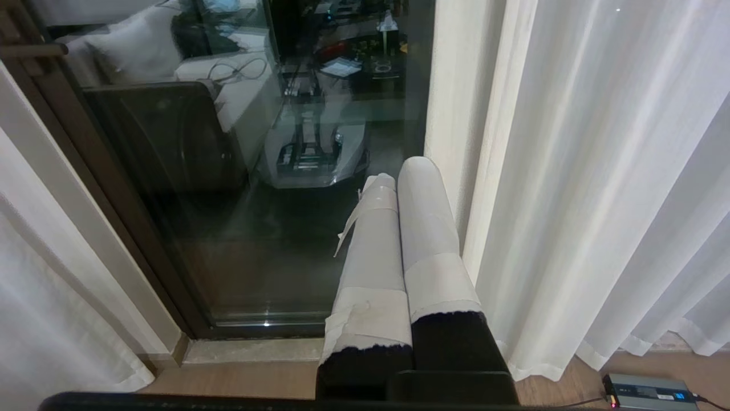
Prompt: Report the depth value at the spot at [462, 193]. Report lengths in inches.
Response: It's 26.8 inches away.

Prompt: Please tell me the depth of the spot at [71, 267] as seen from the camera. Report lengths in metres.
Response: 0.941 metres, roughly.

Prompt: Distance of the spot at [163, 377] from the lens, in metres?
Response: It's about 1.214 metres away.

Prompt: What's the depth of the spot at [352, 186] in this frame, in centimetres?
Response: I'd estimate 92.2 centimetres.

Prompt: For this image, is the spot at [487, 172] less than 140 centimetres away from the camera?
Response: yep

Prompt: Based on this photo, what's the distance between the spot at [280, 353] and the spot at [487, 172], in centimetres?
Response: Just about 98.7 centimetres.

